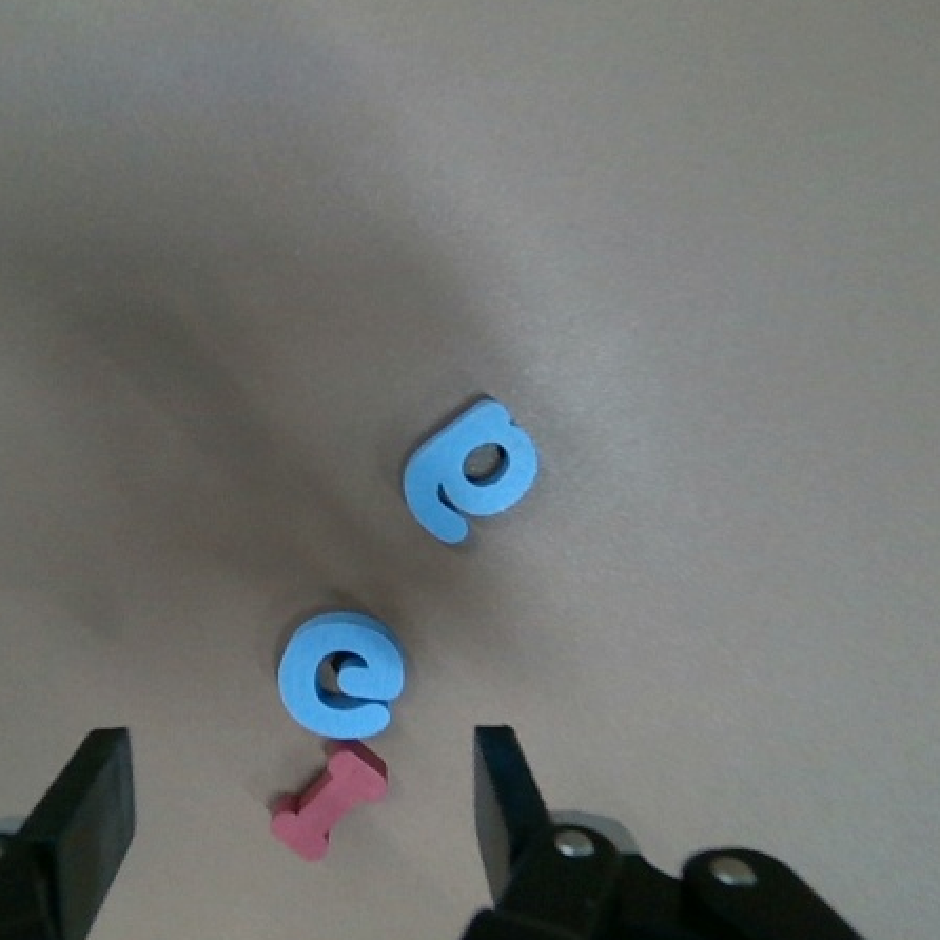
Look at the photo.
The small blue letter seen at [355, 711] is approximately 3 centimeters in width.
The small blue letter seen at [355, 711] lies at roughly 21 centimeters from the camera.
